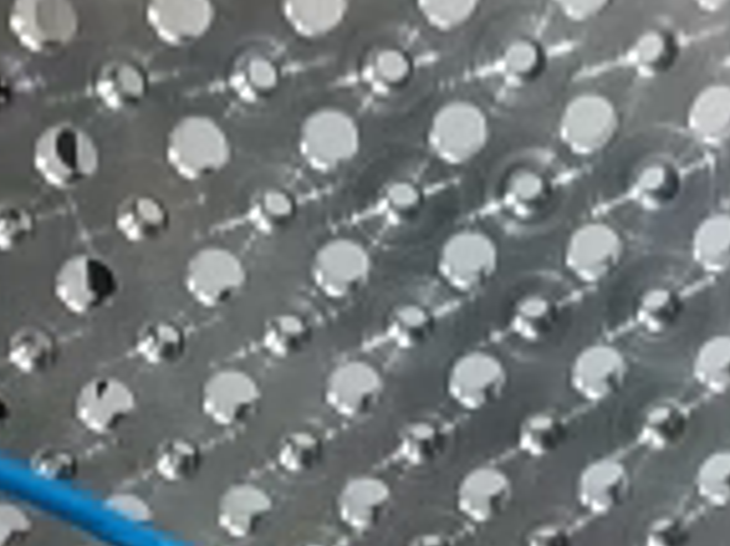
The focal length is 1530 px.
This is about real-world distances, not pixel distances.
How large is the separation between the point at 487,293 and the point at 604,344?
0.021m

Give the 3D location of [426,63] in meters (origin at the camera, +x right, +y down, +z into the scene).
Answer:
(0.009, -0.031, 0.237)

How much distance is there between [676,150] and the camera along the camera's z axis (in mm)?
238

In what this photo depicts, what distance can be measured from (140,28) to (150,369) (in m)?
0.053

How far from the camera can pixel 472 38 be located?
9.30 inches

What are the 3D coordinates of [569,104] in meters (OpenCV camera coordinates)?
(0.031, -0.026, 0.237)

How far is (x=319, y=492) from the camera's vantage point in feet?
0.831

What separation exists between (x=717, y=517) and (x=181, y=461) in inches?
3.54

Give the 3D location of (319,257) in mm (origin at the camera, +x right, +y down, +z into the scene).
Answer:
(-7, -2, 245)

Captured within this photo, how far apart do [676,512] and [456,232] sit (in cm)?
6.0

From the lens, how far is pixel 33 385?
25.1 cm

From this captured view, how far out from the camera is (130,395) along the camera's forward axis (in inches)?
9.92

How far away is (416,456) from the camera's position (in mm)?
252

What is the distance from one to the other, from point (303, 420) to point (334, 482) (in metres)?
0.012

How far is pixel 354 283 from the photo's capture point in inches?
9.66

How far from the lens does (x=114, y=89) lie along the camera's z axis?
0.242 meters

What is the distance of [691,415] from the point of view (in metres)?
0.247

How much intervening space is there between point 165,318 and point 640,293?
76mm
